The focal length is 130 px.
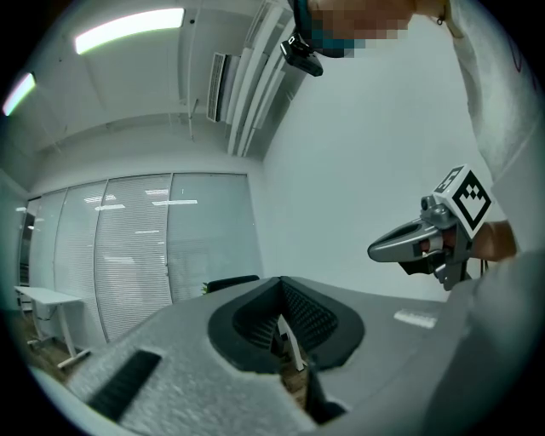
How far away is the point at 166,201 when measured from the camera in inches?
56.79

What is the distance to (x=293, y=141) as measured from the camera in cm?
138.4

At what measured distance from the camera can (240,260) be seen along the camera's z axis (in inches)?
63.45

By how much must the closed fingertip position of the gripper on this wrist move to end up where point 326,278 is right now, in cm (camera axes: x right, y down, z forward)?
(42.7, 47.7, 87.9)

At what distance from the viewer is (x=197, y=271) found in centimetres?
135.2

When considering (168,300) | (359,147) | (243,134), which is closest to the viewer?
(359,147)

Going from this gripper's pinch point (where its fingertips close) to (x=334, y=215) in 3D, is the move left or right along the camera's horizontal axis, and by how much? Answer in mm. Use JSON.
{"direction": "right", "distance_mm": 447}

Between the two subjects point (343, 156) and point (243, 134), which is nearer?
point (343, 156)

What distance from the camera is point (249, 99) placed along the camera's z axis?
4.279 ft

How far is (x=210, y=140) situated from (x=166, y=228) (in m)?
1.707

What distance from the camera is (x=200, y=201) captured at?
5.389 ft

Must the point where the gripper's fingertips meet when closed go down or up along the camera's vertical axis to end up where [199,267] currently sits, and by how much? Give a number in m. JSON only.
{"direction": "down", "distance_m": 0.573}

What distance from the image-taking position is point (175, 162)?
1.645 m

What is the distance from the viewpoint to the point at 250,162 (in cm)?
218.9

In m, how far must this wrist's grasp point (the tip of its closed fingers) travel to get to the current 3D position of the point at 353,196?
0.877

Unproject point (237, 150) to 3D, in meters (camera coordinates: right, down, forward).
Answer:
(-0.681, -1.187, 2.100)

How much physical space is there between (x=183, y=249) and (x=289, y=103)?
234.9 centimetres

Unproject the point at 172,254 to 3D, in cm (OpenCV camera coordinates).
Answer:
(-125.3, 45.9, 129.1)

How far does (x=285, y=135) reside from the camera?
5.006 feet

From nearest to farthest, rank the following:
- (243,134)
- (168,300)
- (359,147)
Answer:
(359,147), (168,300), (243,134)

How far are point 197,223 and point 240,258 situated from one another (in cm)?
73.7

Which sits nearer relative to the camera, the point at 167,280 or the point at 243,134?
the point at 167,280

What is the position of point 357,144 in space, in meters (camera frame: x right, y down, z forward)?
(0.557, -0.493, 0.721)

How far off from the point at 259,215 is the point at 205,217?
75.5 centimetres

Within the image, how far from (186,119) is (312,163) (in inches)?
102.96

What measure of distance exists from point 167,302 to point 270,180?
7.118 ft

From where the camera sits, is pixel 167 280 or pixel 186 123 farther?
pixel 186 123
